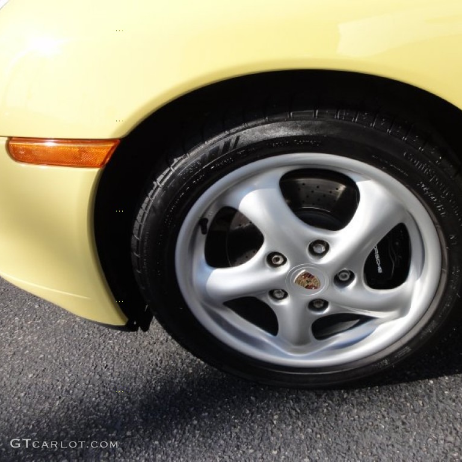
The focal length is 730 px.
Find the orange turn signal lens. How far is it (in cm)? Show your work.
Location: (62, 151)
Edge pixels: (8, 150), (113, 153)
Size in pixels = sqrt((113 - 8)**2 + (153 - 150)**2) = 105 px
Physical size ~ 17.3 cm
Distance = focal length * physical size / size in pixels = 730 * 17.3 / 105 = 120.3 cm
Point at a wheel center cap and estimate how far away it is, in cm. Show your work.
Location: (307, 280)
Edge pixels: (287, 276), (326, 283)
Size in pixels = sqrt((326 - 287)**2 + (283 - 276)**2) = 40 px
Physical size ~ 7.2 cm
Distance = focal length * physical size / size in pixels = 730 * 7.2 / 40 = 131.4 cm
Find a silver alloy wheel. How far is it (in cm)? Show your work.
Location: (308, 267)
Edge pixels: (175, 263), (441, 267)
Size in pixels = sqrt((441 - 175)**2 + (267 - 263)**2) = 266 px
Physical size ~ 48.8 cm
Distance = focal length * physical size / size in pixels = 730 * 48.8 / 266 = 133.9 cm
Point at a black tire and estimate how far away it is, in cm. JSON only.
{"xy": [338, 142], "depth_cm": 121.6}
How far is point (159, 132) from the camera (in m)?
1.297
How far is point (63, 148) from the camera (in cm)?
120.5
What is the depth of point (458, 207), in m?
1.257
